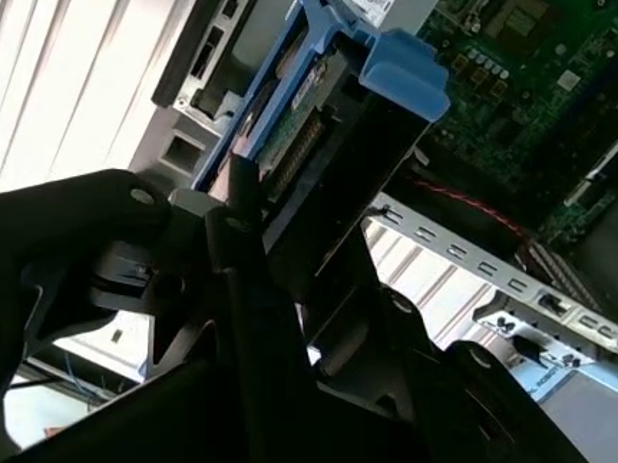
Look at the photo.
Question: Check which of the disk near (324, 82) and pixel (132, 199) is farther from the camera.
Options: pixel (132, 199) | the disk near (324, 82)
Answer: the disk near (324, 82)

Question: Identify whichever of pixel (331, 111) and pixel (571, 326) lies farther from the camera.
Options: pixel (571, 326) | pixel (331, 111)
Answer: pixel (571, 326)

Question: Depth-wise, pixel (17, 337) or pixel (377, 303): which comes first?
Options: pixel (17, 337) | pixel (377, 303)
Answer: pixel (17, 337)

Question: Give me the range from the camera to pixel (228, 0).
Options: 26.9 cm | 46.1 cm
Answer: 26.9 cm

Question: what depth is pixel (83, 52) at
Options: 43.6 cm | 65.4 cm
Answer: 43.6 cm

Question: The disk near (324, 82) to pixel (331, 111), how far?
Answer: 1.2 cm

